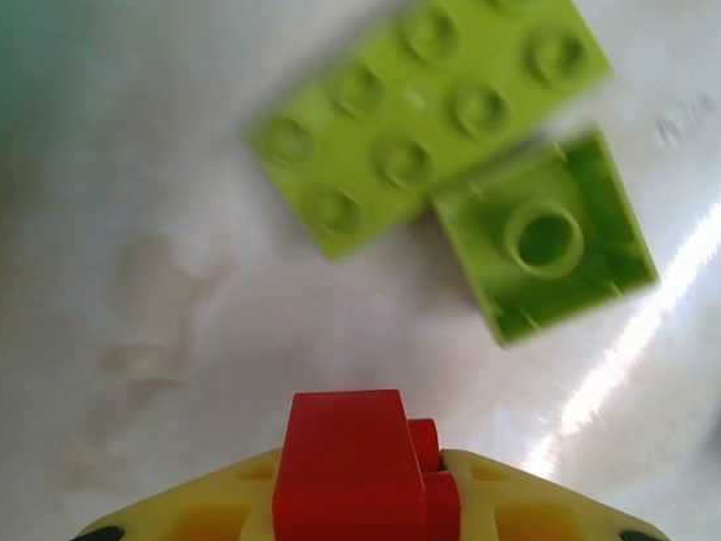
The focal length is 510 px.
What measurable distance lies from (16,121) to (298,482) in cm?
11.5

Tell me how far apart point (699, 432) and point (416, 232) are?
83 millimetres

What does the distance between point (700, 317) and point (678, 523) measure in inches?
2.06

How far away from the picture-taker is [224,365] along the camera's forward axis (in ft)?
0.417

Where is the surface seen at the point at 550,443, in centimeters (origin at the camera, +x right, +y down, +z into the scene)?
(4.6, 4.2, 12.2)

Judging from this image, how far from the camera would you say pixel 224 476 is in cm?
7.7

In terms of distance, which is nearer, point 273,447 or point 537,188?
point 537,188

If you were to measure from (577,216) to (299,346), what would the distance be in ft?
0.227

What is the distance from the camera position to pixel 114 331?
0.422ft

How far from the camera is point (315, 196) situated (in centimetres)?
10.0

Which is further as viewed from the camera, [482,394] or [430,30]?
[482,394]

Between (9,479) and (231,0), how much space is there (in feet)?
0.450

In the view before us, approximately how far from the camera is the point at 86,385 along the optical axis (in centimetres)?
13.1

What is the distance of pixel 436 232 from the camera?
0.386 feet

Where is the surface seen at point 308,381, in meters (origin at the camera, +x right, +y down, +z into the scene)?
(-0.013, 0.027, 0.125)

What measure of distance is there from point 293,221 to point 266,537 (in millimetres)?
74

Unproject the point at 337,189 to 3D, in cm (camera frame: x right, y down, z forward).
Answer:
(-0.4, -1.5, 9.8)

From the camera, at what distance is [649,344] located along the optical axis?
116mm

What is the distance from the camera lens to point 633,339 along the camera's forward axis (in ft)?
0.383

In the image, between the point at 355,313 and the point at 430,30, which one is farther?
the point at 355,313

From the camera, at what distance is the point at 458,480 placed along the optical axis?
7.6cm
